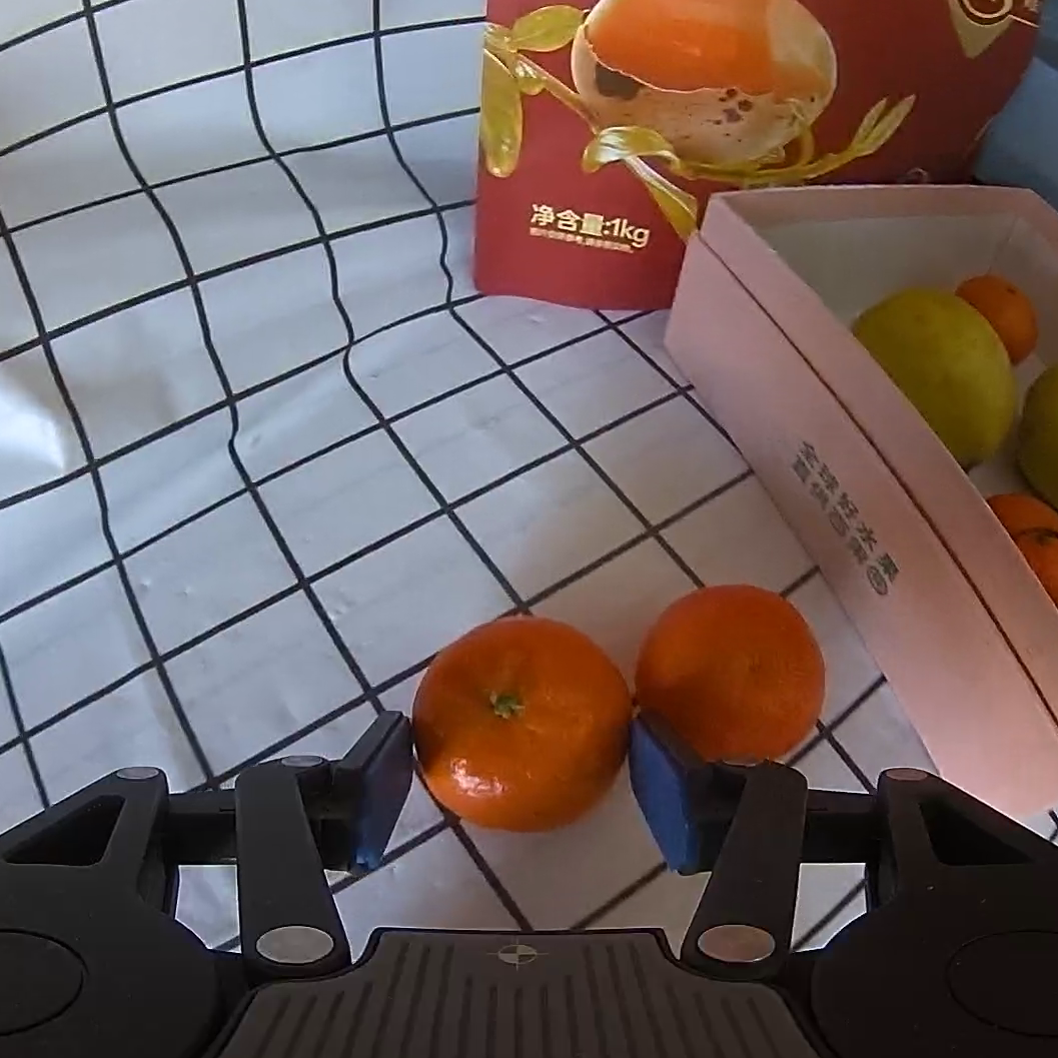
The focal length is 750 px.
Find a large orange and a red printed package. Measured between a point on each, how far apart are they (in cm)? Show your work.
Large orange: at (520, 710), depth ≈ 15.0 cm
Red printed package: at (682, 46), depth ≈ 18.3 cm
Gap across the image ≈ 18.9 cm
Depth gap = 18.3 - 15.0 = 3.3 cm
Total distance = √(gap across the image² + depth gap²) = √(18.9² + 3.3²) = 19.2 cm
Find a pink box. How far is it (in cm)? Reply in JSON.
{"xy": [1026, 701], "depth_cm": 14.7}
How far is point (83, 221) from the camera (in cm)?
17.8
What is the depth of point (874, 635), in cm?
19.9
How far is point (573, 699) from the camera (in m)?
0.152
